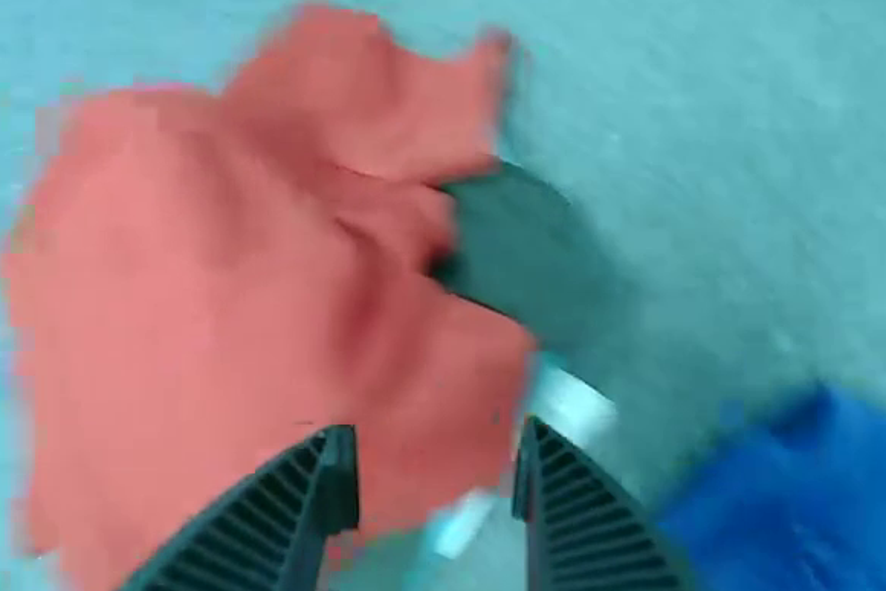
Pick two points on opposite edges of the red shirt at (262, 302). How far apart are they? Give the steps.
Real size ≈ 14.0 cm
Edge pixels: (15, 328), (437, 285)
Size in pixels = √((437 − 15)² + (328 − 285)²) = 424 px
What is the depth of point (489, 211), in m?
0.252
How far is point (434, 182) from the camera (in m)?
0.259
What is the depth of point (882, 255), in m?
0.311
